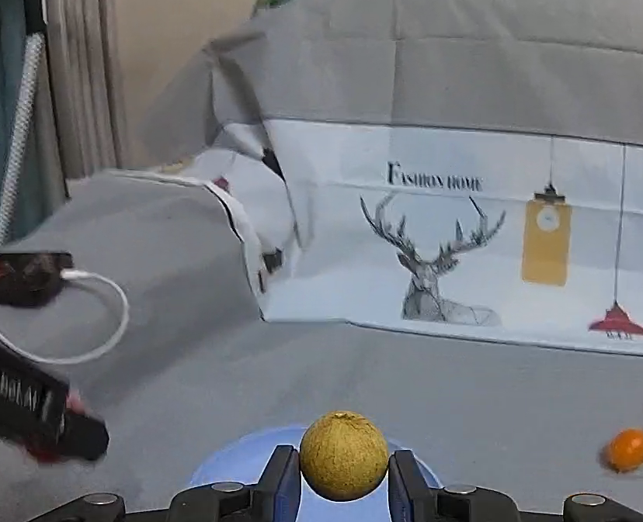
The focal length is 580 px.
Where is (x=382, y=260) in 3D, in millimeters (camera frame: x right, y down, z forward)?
(81, -1, 773)

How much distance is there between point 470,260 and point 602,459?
0.350 metres

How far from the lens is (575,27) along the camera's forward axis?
67.9 centimetres

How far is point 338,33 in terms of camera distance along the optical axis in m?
0.786

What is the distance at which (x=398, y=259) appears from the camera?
2.529 feet

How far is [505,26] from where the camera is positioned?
0.711m

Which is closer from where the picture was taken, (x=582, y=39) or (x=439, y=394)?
(x=439, y=394)

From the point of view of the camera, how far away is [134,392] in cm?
49.4

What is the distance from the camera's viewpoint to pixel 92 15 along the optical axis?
1.016 meters

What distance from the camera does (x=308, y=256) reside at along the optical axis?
0.779 metres

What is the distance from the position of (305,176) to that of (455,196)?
0.201 meters

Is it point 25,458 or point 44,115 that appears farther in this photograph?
point 44,115

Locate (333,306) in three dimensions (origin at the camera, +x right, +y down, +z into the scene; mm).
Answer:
(15, 58, 737)

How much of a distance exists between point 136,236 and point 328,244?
297 mm

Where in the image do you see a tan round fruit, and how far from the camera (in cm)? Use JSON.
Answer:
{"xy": [343, 454], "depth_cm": 12.7}

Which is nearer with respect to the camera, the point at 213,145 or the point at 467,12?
the point at 467,12

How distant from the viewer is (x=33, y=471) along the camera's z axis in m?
0.339

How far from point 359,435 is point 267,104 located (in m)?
0.720
